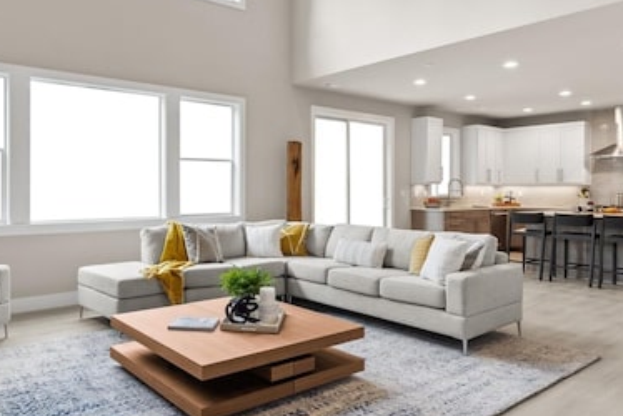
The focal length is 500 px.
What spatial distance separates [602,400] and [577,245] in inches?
181

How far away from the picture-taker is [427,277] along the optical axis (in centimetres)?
424

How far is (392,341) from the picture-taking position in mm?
4053

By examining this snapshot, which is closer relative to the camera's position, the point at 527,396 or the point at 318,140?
the point at 527,396

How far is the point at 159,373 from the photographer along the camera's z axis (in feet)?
9.49

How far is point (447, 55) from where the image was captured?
575cm

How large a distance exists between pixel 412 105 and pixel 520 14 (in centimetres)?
461

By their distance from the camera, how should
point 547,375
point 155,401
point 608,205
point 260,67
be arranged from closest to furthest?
point 155,401, point 547,375, point 260,67, point 608,205

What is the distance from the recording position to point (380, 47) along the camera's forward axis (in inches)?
232

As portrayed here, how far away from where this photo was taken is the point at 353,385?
3146mm

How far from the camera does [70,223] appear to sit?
4947mm

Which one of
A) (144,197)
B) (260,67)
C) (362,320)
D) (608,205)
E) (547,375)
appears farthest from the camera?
(608,205)

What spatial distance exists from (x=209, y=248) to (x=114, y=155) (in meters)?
1.65

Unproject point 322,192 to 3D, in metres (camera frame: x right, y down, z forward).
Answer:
(0.13, -0.26, 7.96)

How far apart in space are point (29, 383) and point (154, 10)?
428 cm

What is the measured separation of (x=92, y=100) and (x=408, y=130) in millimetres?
5884

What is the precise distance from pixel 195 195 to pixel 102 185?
125 centimetres

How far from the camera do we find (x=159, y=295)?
4.30m

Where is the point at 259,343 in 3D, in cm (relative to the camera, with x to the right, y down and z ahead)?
(-30, 75, 280)

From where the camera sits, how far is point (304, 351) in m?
2.85

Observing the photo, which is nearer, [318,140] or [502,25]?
[502,25]

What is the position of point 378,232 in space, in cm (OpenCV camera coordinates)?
(65, 23, 518)
